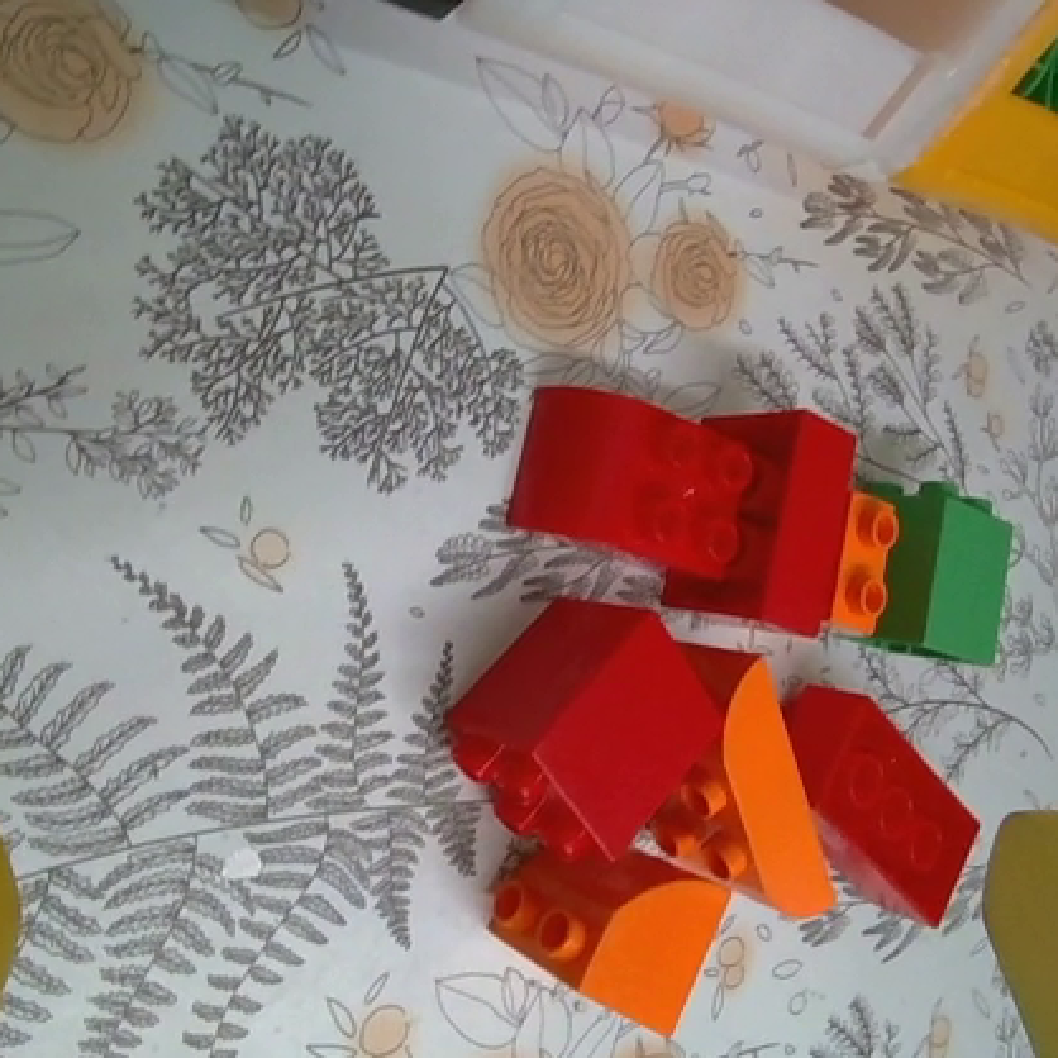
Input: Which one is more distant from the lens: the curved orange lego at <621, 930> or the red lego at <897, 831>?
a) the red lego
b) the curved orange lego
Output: a
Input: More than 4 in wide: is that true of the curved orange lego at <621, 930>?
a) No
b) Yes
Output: a
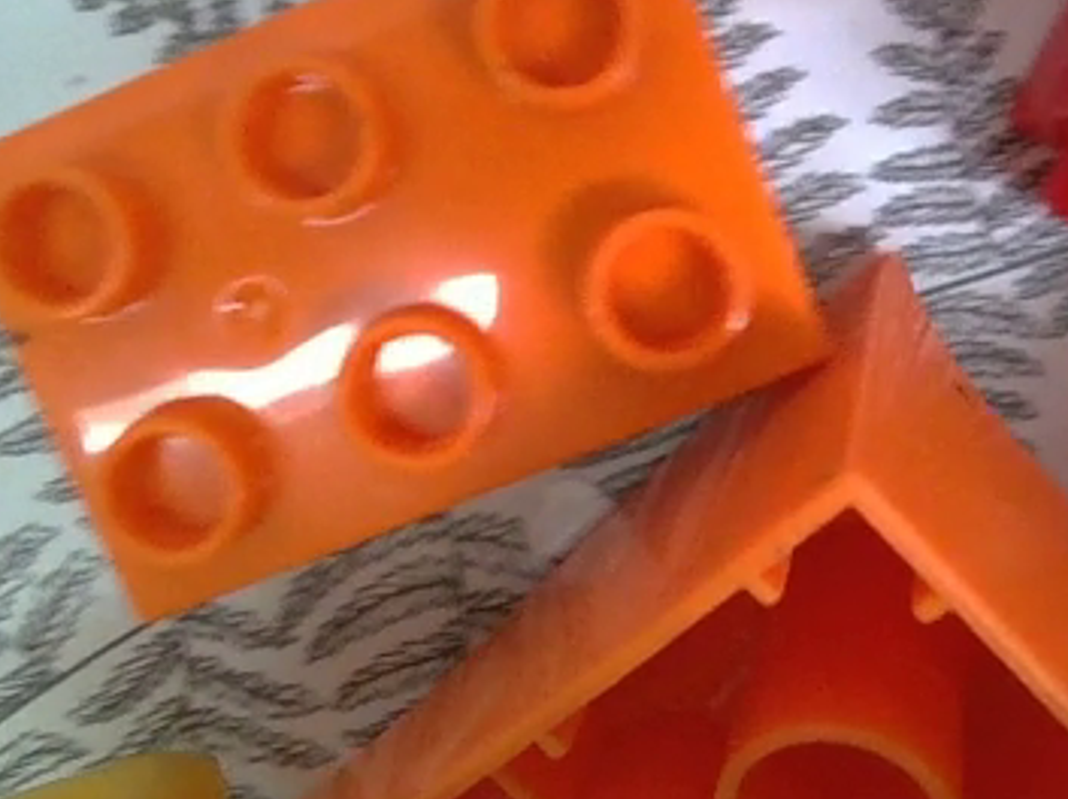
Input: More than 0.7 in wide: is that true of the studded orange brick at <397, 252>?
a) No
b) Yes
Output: b
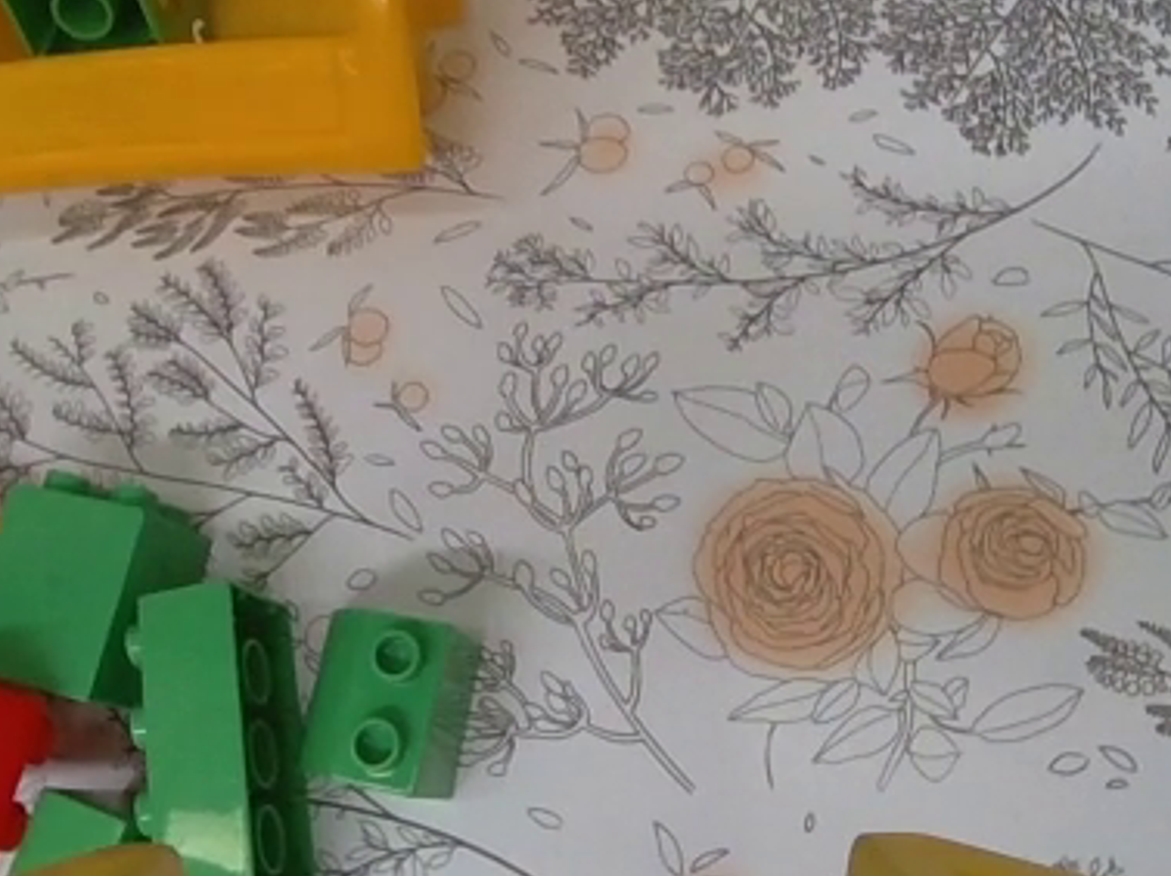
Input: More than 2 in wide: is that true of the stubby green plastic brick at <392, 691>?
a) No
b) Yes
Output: a
